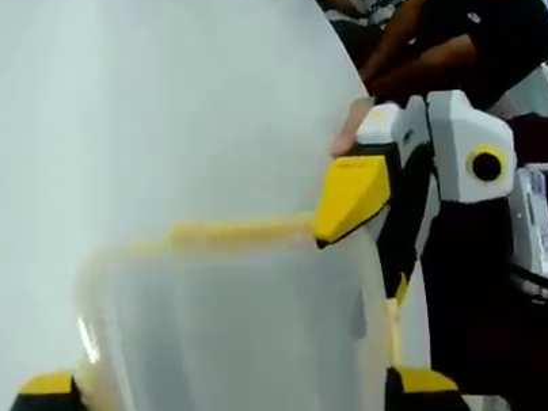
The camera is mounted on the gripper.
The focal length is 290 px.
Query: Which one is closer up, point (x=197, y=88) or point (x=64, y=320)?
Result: Point (x=64, y=320).
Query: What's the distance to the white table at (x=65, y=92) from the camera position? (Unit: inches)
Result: 6.5 in.
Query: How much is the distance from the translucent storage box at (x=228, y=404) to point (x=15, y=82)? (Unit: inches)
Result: 11.9 in.
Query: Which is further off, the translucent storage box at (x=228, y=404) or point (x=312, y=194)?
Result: Point (x=312, y=194).
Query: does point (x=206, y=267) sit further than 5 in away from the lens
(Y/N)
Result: Y.
